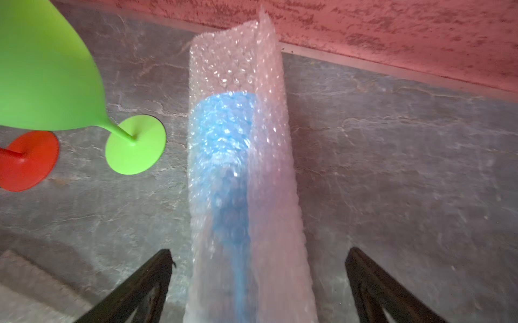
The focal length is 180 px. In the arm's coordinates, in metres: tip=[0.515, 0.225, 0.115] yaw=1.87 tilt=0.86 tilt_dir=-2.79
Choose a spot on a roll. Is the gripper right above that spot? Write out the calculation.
Roll: pixel (268, 182)
Where the gripper would land: (258, 258)
Error right in the picture ≈ 0.007 m
Error up in the picture ≈ 0.044 m
Picture right, in the arm's axes = (cos(yaw), sin(yaw)) = (cos(1.87), sin(1.87)) = (-0.295, 0.956)
Picture up, in the arm's axes = (-sin(yaw), cos(yaw)) = (-0.956, -0.295)
Move = error right · picture right + error up · picture up = 0.007 · (-0.295, 0.956) + 0.044 · (-0.956, -0.295) = (-0.044, -0.006) m
New position = tip + move = (0.515, 0.225) + (-0.044, -0.006) = (0.471, 0.219) m
Distance to move = √((-0.044)² + (-0.006)²) = 0.044 m
Lined up (within 0.02 m)? 0.044 ≥ 0.02, so no
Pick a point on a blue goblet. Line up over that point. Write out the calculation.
Blue goblet: pixel (224, 131)
Where the gripper would land: (258, 258)
Error right in the picture ≈ -0.023 m
Error up in the picture ≈ 0.075 m
Picture right, in the arm's axes = (cos(yaw), sin(yaw)) = (cos(1.87), sin(1.87)) = (-0.295, 0.956)
Picture up, in the arm's axes = (-sin(yaw), cos(yaw)) = (-0.956, -0.295)
Move = error right · picture right + error up · picture up = -0.023 · (-0.295, 0.956) + 0.075 · (-0.956, -0.295) = (-0.065, -0.044) m
New position = tip + move = (0.515, 0.225) + (-0.065, -0.044) = (0.450, 0.181) m
Distance to move = √((-0.065)² + (-0.044)²) = 0.078 m
Lined up already (within 0.02 m)? 0.078 ≥ 0.02, so no
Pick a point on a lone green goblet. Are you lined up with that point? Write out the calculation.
Lone green goblet: pixel (136, 143)
Where the gripper would land: (258, 258)
Error right in the picture ≈ -0.154 m
Error up in the picture ≈ 0.110 m
Picture right, in the arm's axes = (cos(yaw), sin(yaw)) = (cos(1.87), sin(1.87)) = (-0.295, 0.956)
Picture up, in the arm's axes = (-sin(yaw), cos(yaw)) = (-0.956, -0.295)
Move = error right · picture right + error up · picture up = -0.154 · (-0.295, 0.956) + 0.110 · (-0.956, -0.295) = (-0.060, -0.180) m
New position = tip + move = (0.515, 0.225) + (-0.060, -0.180) = (0.455, 0.045) m
Distance to move = √((-0.060)² + (-0.180)²) = 0.190 m
Lined up (within 0.02 m)? 0.190 ≥ 0.02, so no
